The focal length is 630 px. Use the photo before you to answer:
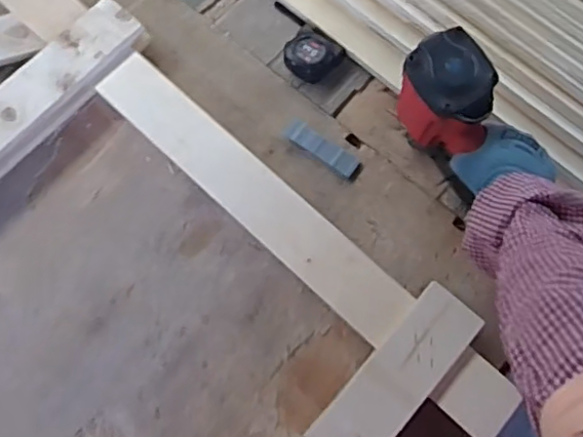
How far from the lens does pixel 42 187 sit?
33.15 inches

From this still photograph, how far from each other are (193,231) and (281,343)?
177 mm

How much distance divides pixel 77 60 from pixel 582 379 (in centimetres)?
70.0

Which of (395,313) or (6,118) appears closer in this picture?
(395,313)

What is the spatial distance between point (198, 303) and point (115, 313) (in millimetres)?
98

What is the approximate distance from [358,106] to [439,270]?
239 mm

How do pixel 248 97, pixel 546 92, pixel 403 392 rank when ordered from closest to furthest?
pixel 403 392 < pixel 546 92 < pixel 248 97

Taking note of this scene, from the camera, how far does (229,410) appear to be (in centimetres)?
76.6

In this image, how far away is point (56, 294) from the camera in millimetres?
812

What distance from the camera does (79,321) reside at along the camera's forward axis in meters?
0.804

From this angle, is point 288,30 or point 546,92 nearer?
point 546,92

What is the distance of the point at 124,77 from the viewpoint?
815mm

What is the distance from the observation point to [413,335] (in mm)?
693

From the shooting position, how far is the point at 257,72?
2.782 feet

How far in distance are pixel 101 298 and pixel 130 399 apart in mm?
123

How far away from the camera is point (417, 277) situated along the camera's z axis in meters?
0.773

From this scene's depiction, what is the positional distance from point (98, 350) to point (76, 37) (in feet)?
1.259

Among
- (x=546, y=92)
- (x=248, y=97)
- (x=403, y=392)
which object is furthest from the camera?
(x=248, y=97)

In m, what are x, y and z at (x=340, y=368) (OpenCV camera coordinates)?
(0.060, 0.174, 0.761)

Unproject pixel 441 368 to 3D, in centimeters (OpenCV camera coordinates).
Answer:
(16.3, 16.1, 68.4)

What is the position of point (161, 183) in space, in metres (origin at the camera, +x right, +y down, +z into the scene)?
(-0.162, -0.047, 0.829)

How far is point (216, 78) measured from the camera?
84.7 centimetres

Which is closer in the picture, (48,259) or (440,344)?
(440,344)
